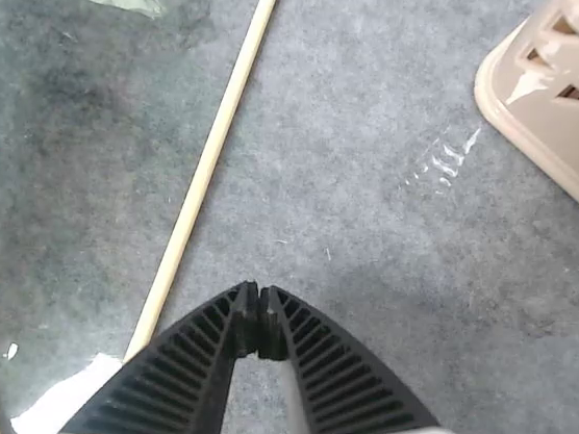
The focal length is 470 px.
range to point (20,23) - 0.19 m
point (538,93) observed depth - 0.15 m
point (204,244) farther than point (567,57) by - 0.04 m
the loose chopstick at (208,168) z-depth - 0.17 m
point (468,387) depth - 0.16 m
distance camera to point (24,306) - 0.17 m
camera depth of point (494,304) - 0.16 m
